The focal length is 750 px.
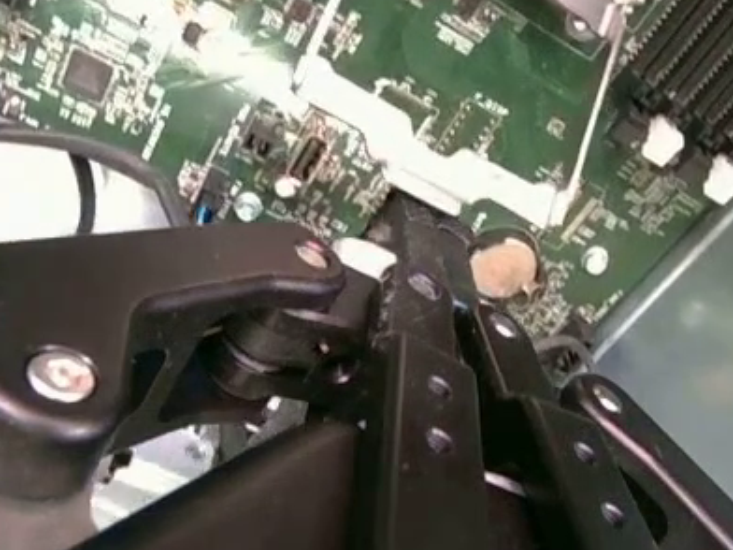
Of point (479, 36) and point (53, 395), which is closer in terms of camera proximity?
point (53, 395)

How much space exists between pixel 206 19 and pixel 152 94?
0.081 feet

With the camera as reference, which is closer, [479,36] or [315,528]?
[315,528]

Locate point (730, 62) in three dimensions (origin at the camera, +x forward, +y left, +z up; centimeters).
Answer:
(18.2, -8.9, 5.2)

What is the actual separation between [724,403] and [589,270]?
0.05 metres

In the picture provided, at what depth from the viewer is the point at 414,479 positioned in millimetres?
74

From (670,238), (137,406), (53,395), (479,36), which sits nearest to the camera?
(53,395)

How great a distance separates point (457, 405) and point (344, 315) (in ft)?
0.09

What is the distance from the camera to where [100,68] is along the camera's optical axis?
0.613 ft

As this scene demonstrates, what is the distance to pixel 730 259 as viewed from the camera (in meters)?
0.20

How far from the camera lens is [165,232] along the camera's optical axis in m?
0.10

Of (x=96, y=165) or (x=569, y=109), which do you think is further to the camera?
(x=96, y=165)

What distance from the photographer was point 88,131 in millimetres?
197

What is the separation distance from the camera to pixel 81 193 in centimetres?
20.8

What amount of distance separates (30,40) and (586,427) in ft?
0.53

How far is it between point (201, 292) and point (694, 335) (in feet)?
0.48

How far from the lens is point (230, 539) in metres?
0.07

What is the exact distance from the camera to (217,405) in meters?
0.11

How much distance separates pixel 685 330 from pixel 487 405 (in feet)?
0.37

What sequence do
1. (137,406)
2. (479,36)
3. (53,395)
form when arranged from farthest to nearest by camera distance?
(479,36) > (137,406) > (53,395)

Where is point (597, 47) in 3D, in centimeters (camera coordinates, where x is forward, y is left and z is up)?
(18.2, -5.7, 5.6)

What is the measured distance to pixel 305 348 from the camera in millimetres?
110

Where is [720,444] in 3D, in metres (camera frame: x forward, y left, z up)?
(0.179, -0.086, -0.041)
